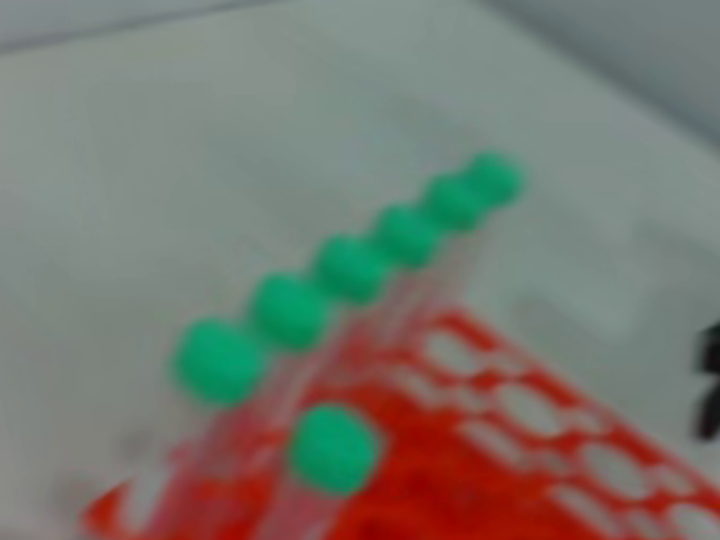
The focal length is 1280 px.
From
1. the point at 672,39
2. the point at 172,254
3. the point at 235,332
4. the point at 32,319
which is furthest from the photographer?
the point at 672,39

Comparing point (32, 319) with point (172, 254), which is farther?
point (172, 254)

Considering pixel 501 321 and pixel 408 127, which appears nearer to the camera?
pixel 501 321

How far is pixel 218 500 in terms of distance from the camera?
1.164ft

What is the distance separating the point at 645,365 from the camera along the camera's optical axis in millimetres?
631

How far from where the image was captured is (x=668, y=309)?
692 mm

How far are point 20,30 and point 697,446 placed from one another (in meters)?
0.37

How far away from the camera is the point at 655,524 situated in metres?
0.48

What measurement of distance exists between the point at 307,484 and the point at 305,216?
1.054 ft

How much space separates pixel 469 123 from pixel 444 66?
70mm

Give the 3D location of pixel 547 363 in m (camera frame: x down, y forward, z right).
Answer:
(0.044, 0.595, 0.087)

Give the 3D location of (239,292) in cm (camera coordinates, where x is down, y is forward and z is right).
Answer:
(0.9, 53.7, -5.0)

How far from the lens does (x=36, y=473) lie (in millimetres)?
409

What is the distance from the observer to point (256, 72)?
0.71m

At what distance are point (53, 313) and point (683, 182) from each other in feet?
1.63

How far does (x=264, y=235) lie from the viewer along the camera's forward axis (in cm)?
57.9

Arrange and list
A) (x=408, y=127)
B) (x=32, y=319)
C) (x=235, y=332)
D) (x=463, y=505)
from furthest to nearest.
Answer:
(x=408, y=127)
(x=32, y=319)
(x=463, y=505)
(x=235, y=332)

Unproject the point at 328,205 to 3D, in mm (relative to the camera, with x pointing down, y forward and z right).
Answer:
(-31, 624, -15)

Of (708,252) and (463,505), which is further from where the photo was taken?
(708,252)

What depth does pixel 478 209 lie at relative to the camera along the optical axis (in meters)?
0.42

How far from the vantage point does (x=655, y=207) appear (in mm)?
791

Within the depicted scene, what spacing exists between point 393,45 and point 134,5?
198 mm

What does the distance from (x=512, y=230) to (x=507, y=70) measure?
216 millimetres
